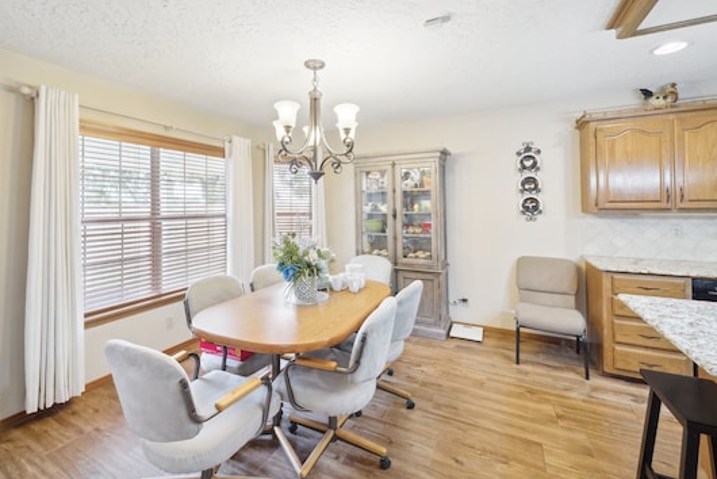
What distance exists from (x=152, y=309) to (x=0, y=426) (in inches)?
43.9

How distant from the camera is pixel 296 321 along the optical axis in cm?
188

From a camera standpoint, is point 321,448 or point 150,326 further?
point 150,326

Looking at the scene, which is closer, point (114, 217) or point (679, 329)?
point (679, 329)

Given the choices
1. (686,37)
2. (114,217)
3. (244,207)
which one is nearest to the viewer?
(686,37)

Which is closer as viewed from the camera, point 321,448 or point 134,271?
point 321,448

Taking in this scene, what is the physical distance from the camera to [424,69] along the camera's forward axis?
2.37 metres

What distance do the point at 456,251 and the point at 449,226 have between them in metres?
0.30

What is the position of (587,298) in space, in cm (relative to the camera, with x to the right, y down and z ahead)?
(218, 55, 314)

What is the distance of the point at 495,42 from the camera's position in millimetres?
1999

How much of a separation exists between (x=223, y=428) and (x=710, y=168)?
12.6 ft

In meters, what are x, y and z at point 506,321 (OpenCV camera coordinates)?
(1.62, 0.89, 3.62)

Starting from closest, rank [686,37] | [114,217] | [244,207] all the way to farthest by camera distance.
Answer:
[686,37] < [114,217] < [244,207]

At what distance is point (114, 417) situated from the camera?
2.24 metres

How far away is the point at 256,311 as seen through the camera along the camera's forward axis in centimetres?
202

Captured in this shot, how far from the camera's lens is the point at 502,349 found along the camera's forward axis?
3.30 metres

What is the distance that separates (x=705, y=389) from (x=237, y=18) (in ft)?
9.43

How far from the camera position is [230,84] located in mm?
2564

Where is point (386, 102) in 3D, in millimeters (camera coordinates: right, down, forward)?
(270, -1385, 3098)

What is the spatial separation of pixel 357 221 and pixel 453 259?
1225mm

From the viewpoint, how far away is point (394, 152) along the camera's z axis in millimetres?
3568

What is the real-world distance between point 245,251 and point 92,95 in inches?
76.7

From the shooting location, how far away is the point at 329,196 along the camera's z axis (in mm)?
4314
